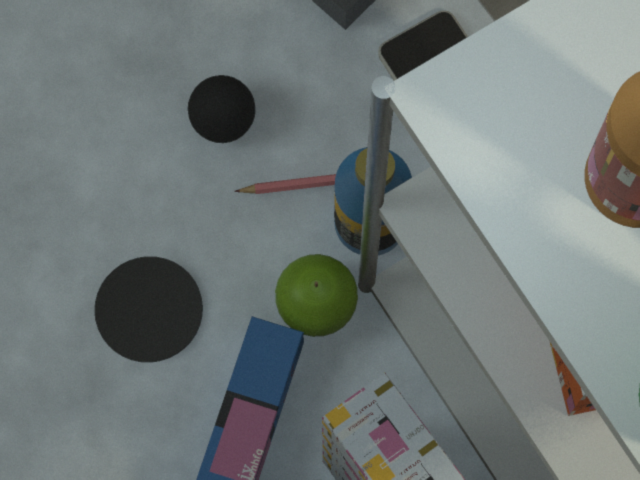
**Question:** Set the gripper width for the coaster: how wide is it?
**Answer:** 0.09 m

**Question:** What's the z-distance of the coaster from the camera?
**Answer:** 1.47 m

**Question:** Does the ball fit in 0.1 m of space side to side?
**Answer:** yes

